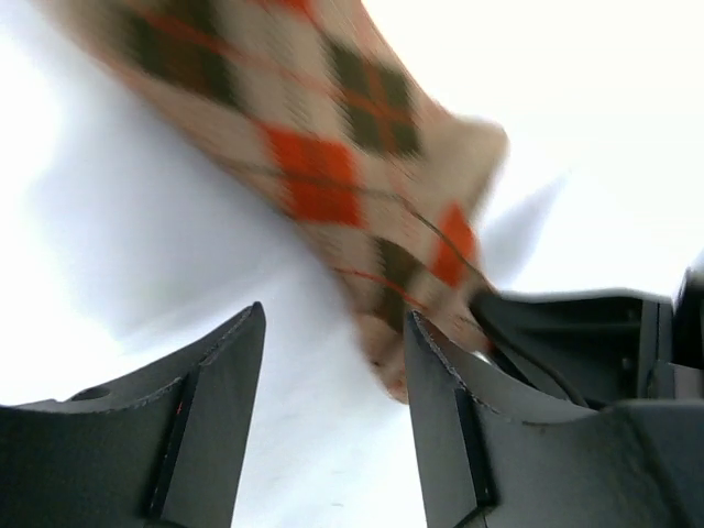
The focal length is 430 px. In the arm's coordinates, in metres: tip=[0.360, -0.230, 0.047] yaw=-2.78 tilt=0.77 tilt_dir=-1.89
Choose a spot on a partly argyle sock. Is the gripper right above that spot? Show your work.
Partly argyle sock: pixel (289, 90)
Spot straight below the gripper: (288, 284)
Error right in the picture ≈ -0.001 m
Error up in the picture ≈ 0.075 m
Picture right, in the arm's axes = (cos(yaw), sin(yaw)) = (cos(-2.78), sin(-2.78)) = (-0.935, -0.354)
Picture up, in the arm's axes = (-sin(yaw), cos(yaw)) = (0.354, -0.935)
Move = error right * picture right + error up * picture up = -0.001 * (-0.935, -0.354) + 0.075 * (0.354, -0.935) = (0.027, -0.070) m
Target = tip + move = (0.360, -0.230) + (0.027, -0.070) = (0.387, -0.300) m
Distance to move = sqrt(0.027^2 + (-0.070)^2) = 0.075 m
Lined up (within 0.02 m)? 0.075 >= 0.02, so no
